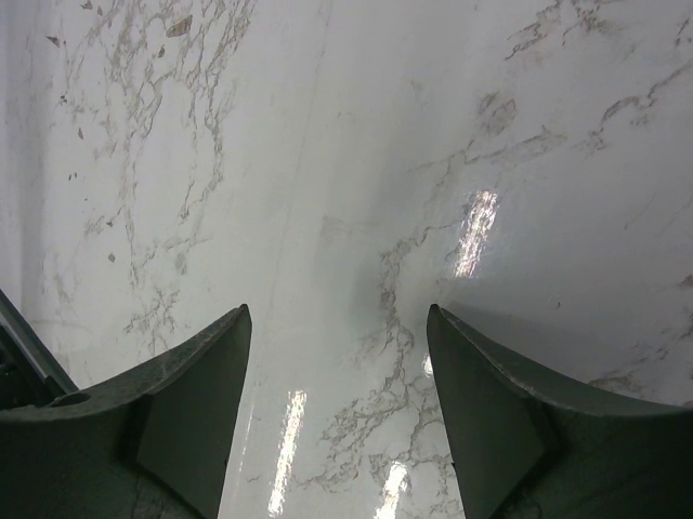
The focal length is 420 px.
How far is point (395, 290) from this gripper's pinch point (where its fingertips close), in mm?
27

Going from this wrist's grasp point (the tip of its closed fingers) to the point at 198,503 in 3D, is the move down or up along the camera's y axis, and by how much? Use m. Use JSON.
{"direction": "down", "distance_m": 0.035}

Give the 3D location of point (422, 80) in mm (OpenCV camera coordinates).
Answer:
(28, -64, 149)

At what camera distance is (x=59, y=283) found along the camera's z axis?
14.91 inches

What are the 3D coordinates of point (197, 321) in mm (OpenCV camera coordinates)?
(-86, 36, 247)

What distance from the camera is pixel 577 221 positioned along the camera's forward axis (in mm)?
123

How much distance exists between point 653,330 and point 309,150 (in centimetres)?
13.9

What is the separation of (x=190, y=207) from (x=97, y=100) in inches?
5.52

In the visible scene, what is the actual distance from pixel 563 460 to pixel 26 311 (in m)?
0.53

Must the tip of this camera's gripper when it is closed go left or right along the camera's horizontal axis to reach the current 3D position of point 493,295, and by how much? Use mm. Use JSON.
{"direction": "right", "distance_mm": 51}

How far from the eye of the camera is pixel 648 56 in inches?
4.33

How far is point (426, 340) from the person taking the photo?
15.6cm

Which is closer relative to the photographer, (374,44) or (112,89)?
(374,44)

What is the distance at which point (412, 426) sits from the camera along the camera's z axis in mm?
162

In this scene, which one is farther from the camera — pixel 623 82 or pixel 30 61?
pixel 30 61

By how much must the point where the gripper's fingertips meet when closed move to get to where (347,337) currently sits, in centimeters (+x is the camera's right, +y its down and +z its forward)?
(0.3, 1.2, 3.0)

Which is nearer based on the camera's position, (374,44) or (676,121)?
(676,121)

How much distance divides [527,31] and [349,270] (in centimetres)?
10.3

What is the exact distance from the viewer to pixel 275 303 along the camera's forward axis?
204 mm

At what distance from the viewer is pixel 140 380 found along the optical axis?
0.284ft

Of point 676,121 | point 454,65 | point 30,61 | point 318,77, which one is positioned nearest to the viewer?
point 676,121

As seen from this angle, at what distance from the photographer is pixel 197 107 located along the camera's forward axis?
0.23 m

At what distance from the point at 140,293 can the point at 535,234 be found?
0.834ft

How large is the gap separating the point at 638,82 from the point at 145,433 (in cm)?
14.2

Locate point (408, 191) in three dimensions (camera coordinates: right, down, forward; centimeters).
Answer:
(2.4, -2.5, 15.6)

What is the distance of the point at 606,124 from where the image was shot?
0.12 metres

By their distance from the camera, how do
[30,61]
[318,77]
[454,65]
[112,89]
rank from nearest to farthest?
[454,65] < [318,77] < [112,89] < [30,61]
